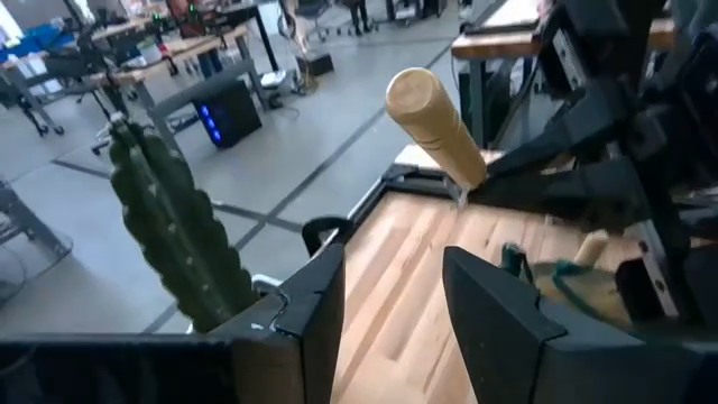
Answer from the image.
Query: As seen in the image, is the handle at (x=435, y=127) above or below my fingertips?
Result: The handle at (x=435, y=127) appears above the fingertips in the image.
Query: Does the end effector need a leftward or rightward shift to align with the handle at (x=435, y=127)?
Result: Easy: right.
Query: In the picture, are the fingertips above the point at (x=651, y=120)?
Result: No.
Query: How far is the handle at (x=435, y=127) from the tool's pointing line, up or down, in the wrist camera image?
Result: Target offset 3.9 cm up.
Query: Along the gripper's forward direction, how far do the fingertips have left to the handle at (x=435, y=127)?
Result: Roughly 2.2 cm.
